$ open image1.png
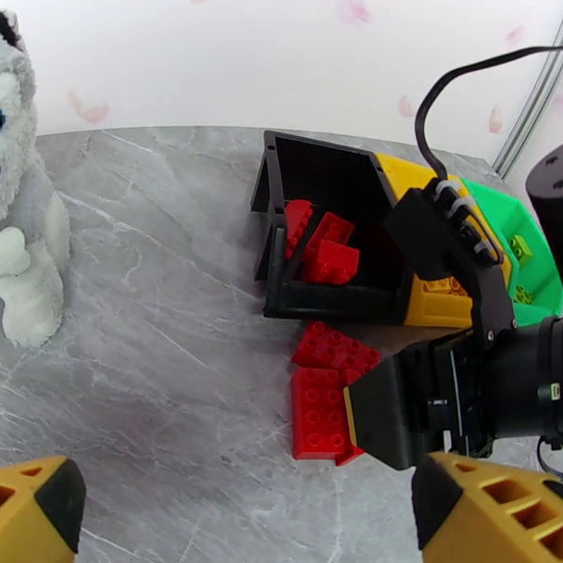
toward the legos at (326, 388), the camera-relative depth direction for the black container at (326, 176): closer
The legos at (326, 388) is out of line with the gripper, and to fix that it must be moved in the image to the left.
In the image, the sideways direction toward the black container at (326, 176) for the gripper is right.
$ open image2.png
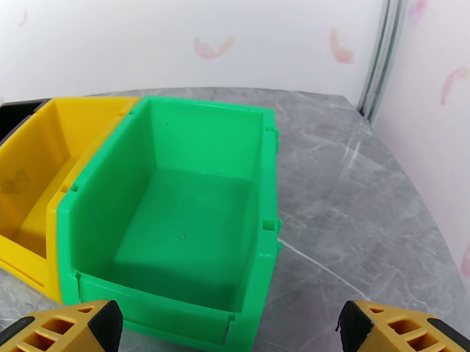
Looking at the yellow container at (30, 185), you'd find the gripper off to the right in this shot.
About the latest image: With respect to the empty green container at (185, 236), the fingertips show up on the right side of the frame.
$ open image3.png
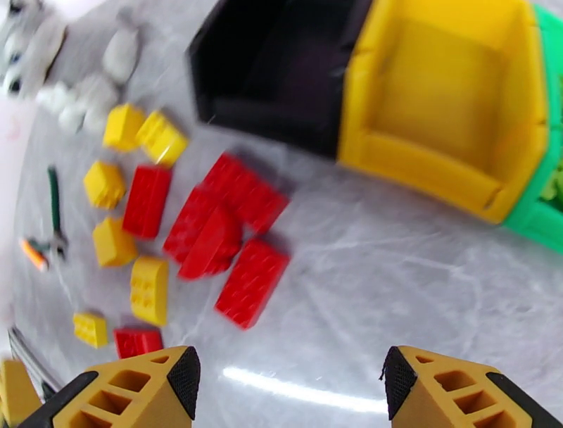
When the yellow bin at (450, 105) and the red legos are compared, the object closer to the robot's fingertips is the red legos.
